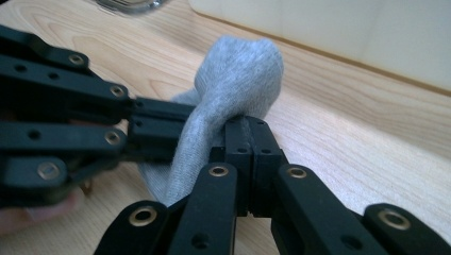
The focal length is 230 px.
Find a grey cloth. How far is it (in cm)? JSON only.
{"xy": [235, 90], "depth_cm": 8.5}
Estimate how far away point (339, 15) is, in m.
0.130
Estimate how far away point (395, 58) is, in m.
0.129
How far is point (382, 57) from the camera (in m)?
0.133
